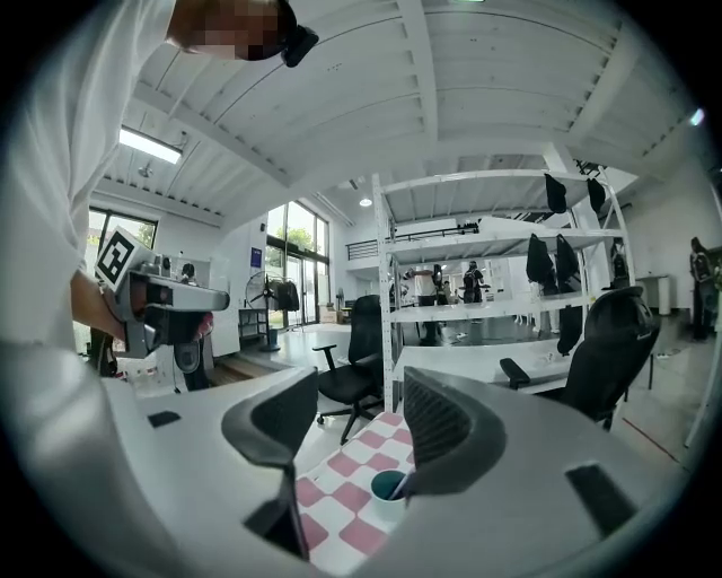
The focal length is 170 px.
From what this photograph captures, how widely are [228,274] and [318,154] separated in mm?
2734

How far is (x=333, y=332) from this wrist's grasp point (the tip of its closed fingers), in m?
4.326

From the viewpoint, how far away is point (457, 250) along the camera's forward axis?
1.067 metres

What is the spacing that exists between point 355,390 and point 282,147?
245.7cm

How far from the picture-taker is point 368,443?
43.2 centimetres

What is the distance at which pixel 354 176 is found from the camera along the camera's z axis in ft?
5.734

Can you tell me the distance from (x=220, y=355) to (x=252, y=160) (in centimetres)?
283.0

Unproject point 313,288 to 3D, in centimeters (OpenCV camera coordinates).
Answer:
(-169.1, 8.7, 590.0)

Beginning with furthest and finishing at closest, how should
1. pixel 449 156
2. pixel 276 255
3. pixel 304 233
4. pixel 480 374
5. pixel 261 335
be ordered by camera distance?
1. pixel 304 233
2. pixel 276 255
3. pixel 261 335
4. pixel 449 156
5. pixel 480 374

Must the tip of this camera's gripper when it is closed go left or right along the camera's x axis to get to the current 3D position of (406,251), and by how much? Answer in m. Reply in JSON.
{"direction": "right", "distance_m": 0.289}

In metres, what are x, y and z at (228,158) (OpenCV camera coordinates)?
(-1.569, -1.513, 1.421)

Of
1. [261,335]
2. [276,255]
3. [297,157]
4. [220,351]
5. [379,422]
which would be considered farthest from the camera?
[276,255]

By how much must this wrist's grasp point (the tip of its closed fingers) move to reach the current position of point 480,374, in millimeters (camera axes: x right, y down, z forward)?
(676, 442, 667)

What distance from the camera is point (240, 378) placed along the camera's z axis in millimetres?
1844

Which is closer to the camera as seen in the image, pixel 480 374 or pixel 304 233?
pixel 480 374

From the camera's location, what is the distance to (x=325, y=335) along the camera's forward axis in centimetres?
387.9

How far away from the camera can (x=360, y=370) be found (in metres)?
1.406

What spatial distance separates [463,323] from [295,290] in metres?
4.512

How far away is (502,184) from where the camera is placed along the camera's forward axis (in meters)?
0.850

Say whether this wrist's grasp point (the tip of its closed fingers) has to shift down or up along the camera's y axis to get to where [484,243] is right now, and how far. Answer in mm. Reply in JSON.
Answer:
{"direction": "up", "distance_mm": 307}

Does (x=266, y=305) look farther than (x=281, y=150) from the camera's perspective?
Yes

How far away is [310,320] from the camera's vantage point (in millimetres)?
5633

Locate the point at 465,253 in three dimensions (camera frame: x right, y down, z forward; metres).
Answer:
(0.817, -0.254, 1.192)

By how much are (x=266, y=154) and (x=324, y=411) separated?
2.884 m

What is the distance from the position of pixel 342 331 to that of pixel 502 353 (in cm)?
377.8

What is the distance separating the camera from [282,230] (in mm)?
4607
